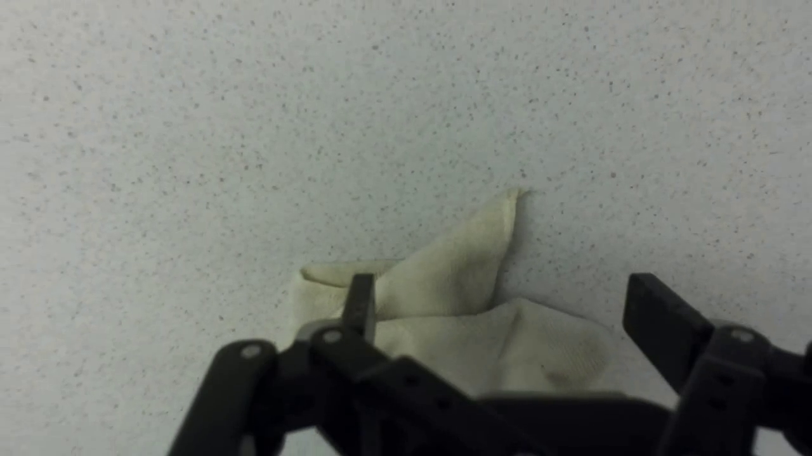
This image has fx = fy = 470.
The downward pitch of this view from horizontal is 73°.
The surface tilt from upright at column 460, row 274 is 71°.
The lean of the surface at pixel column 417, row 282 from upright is 76°.
